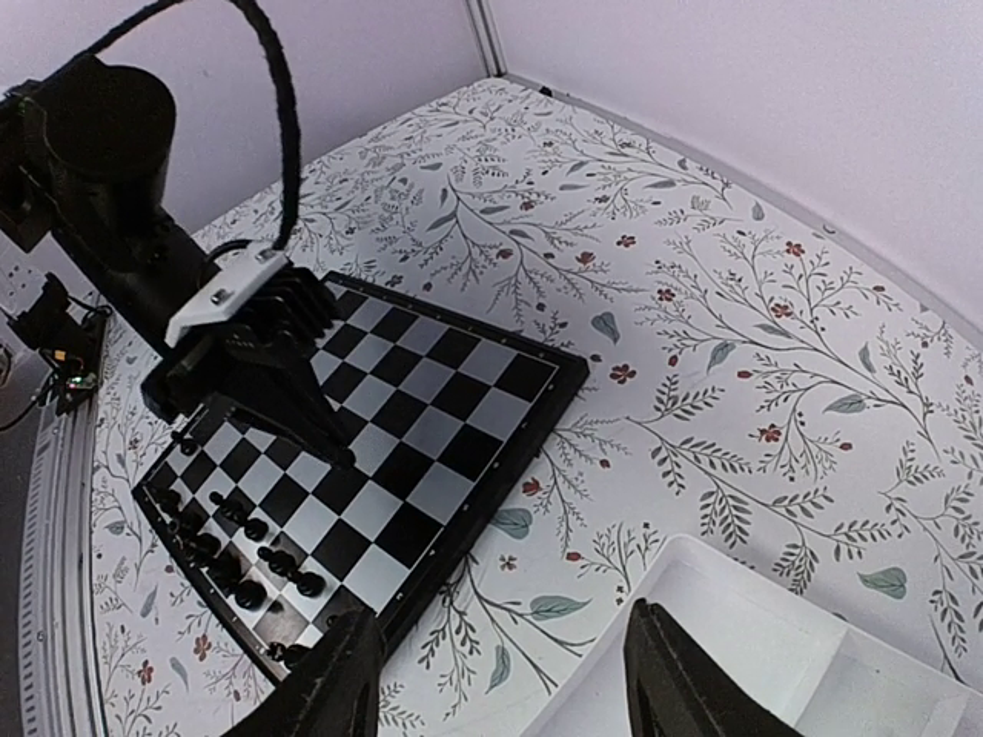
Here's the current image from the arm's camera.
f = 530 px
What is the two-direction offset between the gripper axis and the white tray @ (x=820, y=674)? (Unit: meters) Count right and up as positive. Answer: (0.163, -0.137)
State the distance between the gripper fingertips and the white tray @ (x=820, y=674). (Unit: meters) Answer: 0.218
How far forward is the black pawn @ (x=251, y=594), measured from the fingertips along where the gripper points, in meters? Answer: 0.134
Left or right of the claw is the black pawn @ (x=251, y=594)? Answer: left
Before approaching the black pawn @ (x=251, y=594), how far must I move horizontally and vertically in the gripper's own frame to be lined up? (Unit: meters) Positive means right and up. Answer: (-0.153, -0.164)
